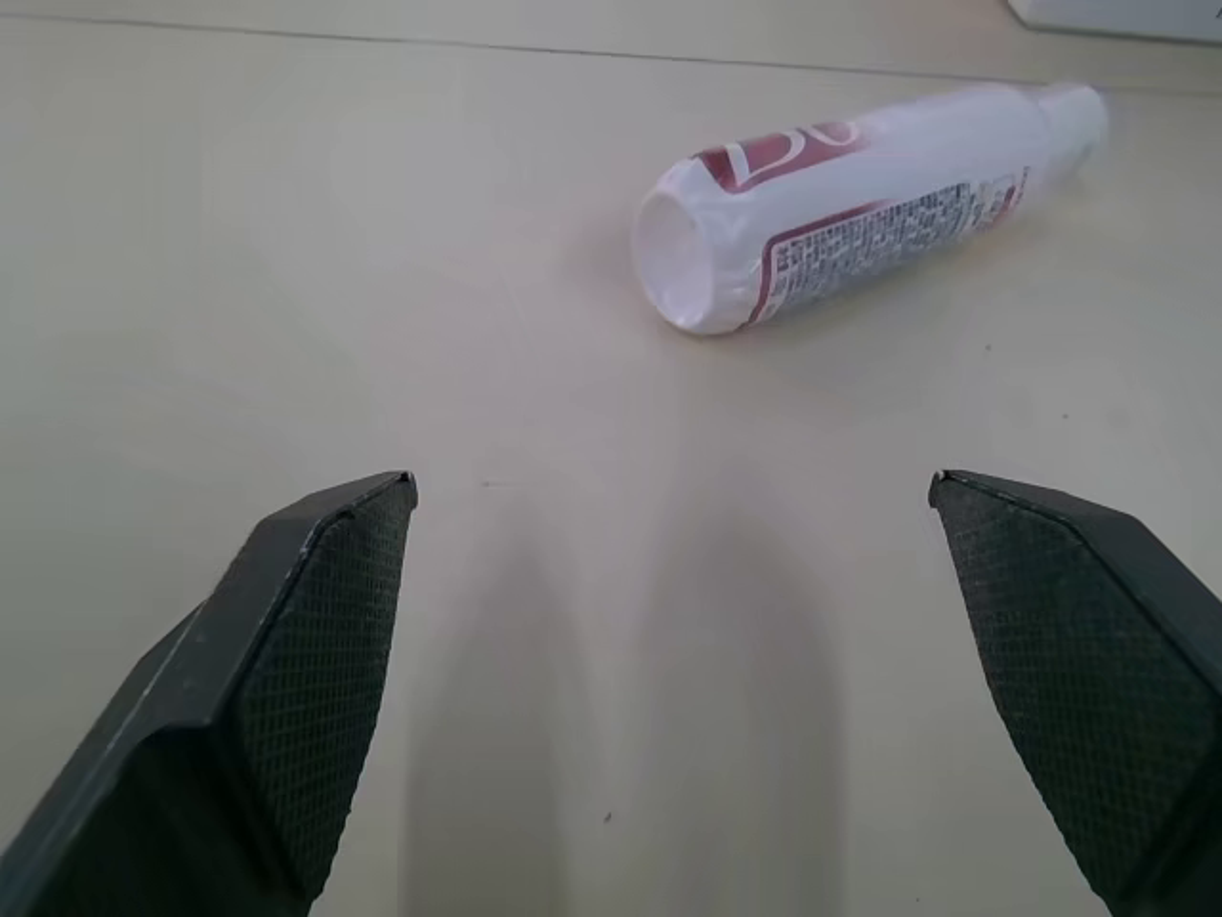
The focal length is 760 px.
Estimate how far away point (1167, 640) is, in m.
0.060
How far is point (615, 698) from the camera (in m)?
0.121
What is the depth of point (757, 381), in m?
0.170
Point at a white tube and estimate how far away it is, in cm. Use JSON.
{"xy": [757, 228], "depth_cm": 16.5}
